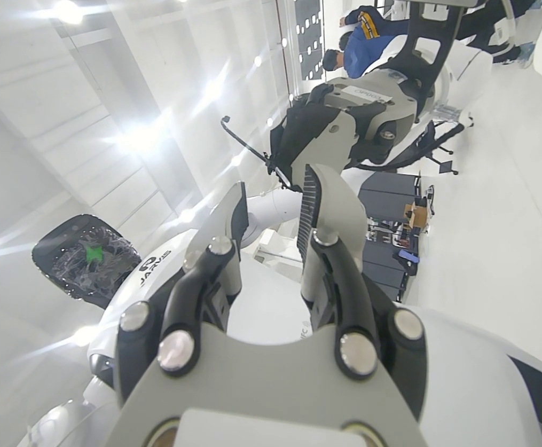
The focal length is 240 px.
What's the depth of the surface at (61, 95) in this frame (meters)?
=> ~2.709 m.
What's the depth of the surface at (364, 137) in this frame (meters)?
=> ~0.150 m.
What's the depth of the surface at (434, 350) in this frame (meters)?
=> ~0.319 m.
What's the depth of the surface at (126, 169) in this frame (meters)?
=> ~3.617 m.
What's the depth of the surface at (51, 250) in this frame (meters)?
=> ~0.529 m.
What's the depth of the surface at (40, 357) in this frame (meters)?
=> ~3.174 m.
